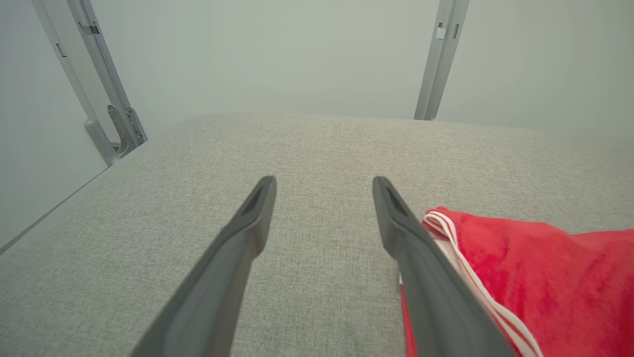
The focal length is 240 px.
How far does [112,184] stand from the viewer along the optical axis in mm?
272

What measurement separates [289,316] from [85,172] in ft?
2.596

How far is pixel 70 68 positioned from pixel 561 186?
995 millimetres

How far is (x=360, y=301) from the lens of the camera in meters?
0.167

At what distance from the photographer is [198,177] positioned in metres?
0.273

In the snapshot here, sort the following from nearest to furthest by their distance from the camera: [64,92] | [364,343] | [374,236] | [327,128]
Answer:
[364,343] → [374,236] → [327,128] → [64,92]

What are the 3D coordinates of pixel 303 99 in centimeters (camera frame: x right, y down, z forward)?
(-4.1, -21.4, 72.1)

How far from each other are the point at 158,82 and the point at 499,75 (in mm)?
969

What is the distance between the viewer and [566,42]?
1.897 feet

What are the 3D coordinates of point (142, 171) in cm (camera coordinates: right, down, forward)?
(-21.2, 0.0, 28.9)

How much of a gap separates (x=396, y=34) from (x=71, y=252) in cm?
70.6

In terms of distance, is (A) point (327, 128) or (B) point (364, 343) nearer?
(B) point (364, 343)

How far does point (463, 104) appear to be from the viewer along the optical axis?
0.708 meters

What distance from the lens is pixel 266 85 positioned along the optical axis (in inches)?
27.40

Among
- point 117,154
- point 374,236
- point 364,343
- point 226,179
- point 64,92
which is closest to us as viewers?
point 364,343

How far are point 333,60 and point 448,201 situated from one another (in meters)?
0.529

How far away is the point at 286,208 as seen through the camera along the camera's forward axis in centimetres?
23.3

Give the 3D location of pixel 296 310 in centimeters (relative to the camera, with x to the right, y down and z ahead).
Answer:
(-1.4, 9.4, 16.3)

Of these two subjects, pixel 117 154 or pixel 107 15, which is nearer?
pixel 107 15

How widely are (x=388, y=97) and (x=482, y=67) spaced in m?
0.253

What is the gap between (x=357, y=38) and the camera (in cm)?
61.0

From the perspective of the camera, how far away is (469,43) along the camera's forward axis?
0.604m

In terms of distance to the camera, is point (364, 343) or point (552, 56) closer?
point (364, 343)
